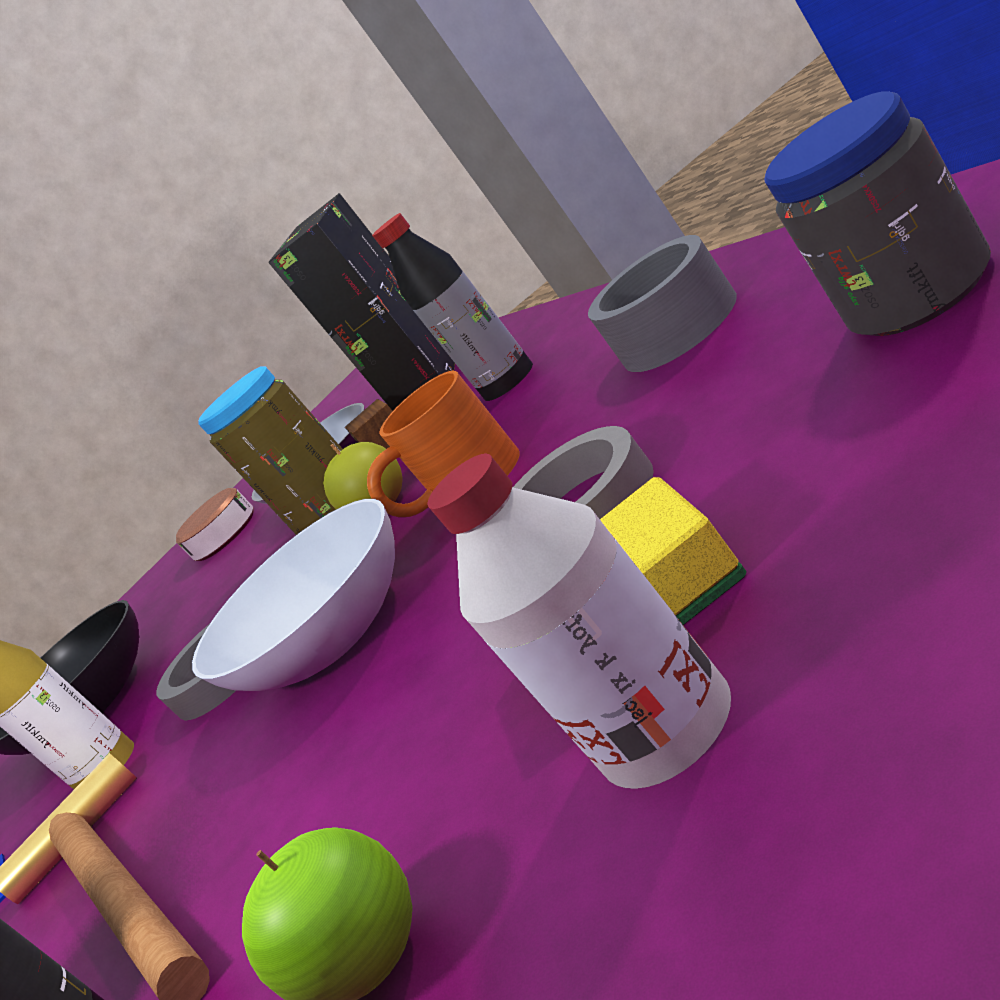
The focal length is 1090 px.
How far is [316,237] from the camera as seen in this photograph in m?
0.990

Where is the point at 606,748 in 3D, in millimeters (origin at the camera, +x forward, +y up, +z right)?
(423, -97, 41)

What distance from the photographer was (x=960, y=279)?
559mm

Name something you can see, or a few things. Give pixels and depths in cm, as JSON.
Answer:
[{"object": "bottle", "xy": [453, 311], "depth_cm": 91.1}, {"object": "bowl", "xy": [297, 597], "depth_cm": 81.2}]

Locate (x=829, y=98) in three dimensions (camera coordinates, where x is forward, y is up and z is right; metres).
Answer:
(3.359, 1.238, 1.016)

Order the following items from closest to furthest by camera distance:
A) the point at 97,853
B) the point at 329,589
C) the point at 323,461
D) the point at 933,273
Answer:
the point at 933,273
the point at 97,853
the point at 329,589
the point at 323,461

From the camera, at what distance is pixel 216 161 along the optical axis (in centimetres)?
348.2

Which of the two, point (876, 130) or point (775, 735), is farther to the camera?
point (876, 130)

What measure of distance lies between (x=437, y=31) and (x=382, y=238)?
1274 millimetres

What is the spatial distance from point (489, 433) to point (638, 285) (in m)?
0.163

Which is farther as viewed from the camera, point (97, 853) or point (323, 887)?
point (97, 853)

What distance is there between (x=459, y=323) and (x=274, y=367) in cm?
289.0

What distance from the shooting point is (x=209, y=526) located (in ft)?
3.727

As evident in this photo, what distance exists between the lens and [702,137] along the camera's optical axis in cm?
383.4

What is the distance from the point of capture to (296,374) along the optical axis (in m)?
3.718

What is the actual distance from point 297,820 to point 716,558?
27.2 centimetres

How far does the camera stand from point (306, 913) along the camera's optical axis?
1.349 feet

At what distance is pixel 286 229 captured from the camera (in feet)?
11.766
